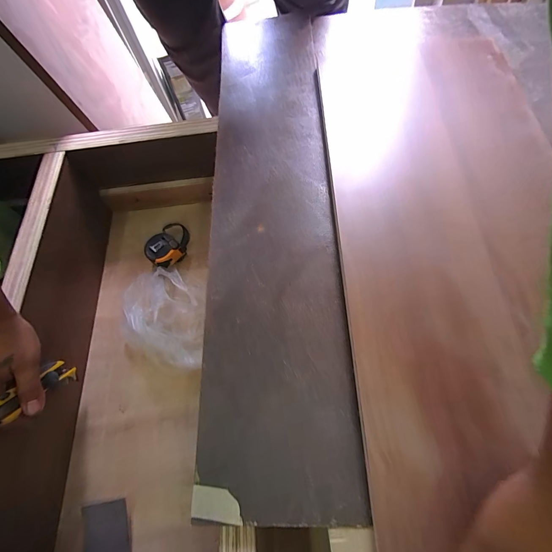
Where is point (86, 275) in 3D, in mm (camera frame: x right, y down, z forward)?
(-326, -1, 533)

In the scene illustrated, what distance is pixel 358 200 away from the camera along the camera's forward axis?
1.253ft

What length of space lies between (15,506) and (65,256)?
0.327 metres

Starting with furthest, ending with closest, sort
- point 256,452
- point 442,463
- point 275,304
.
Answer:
point 275,304
point 256,452
point 442,463

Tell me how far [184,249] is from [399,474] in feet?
1.533

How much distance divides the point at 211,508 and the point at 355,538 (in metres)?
0.129

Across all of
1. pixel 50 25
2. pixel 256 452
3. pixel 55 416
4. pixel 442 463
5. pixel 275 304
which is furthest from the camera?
pixel 50 25

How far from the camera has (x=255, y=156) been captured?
457mm

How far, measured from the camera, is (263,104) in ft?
1.636

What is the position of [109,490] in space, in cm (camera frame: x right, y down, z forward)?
(-23.4, 30.1, 43.4)

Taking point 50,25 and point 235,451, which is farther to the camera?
point 50,25

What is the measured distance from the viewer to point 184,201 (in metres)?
0.620

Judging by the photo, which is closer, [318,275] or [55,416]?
[318,275]

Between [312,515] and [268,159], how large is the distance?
1.379 ft

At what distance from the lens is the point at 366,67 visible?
130.3 centimetres

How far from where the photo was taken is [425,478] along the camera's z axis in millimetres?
262

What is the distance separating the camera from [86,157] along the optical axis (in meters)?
0.572

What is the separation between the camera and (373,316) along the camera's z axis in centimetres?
32.4

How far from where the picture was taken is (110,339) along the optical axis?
1.752 feet

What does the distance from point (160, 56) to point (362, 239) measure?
91.5cm

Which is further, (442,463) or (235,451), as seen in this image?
(235,451)

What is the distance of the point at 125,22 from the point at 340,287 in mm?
910

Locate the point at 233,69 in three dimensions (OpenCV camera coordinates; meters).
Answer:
(-0.073, -0.353, 0.533)
